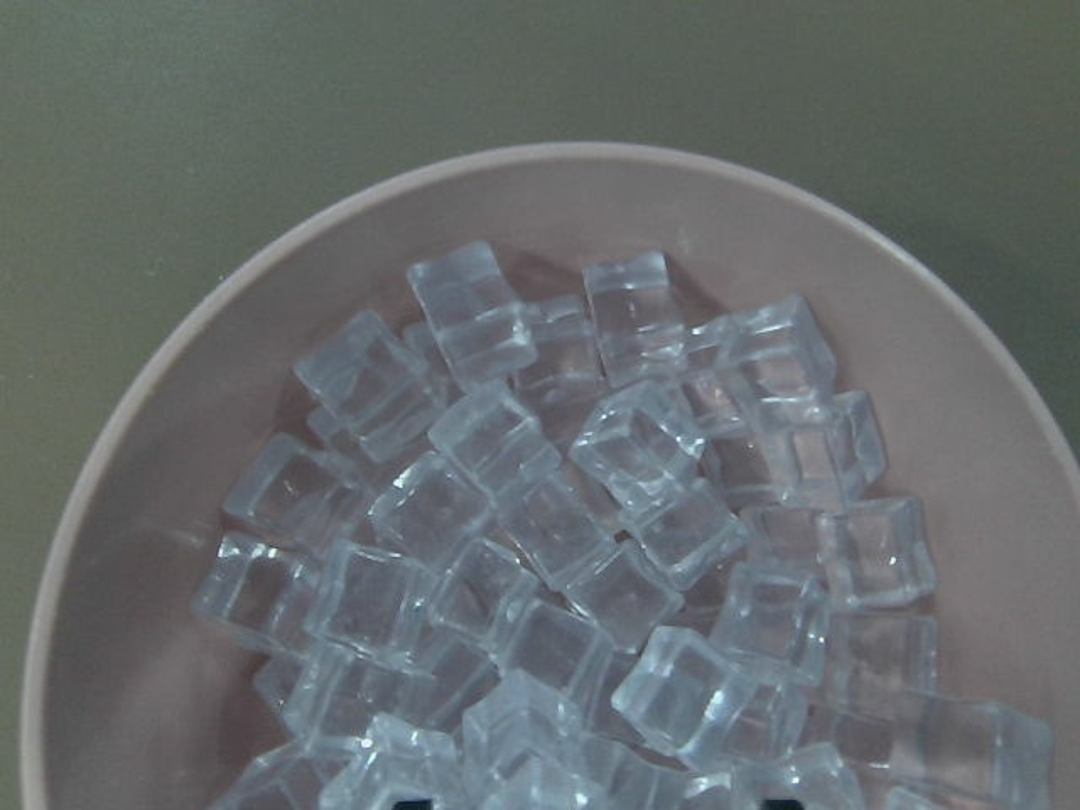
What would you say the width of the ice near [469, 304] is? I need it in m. 0.021 m.
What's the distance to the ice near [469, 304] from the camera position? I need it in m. 0.175 m.
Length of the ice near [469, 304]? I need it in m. 0.031 m.
